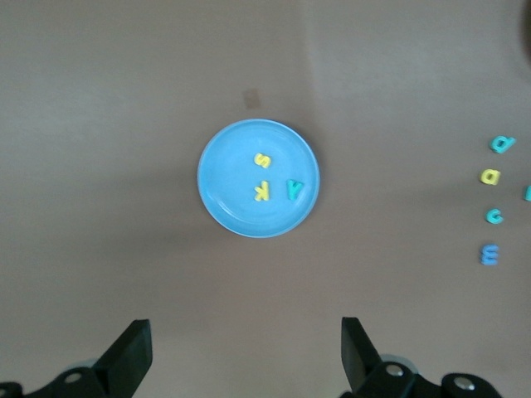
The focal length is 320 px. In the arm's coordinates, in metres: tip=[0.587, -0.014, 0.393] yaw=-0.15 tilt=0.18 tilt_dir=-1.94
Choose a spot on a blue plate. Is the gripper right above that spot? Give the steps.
Blue plate: at (259, 170)
Spot straight below the gripper: (270, 178)
Gap right in the image ≈ -0.018 m
Gap up in the image ≈ 0.013 m
Image right, in the arm's axes = (cos(yaw), sin(yaw)) = (cos(-0.15), sin(-0.15)) = (0.989, -0.149)
Image up, in the arm's axes = (-sin(yaw), cos(yaw)) = (0.149, 0.989)
Move = gap right × image right + gap up × image up = -0.018 × (0.989, -0.149) + 0.013 × (0.149, 0.989) = (-0.016, 0.016) m
New position = tip + move = (0.587, -0.014) + (-0.016, 0.016) = (0.571, 0.002) m
Length of the move = √((-0.016)² + 0.016²) = 0.023 m
Lined up (within 0.02 m)? 0.023 ≥ 0.02, so no
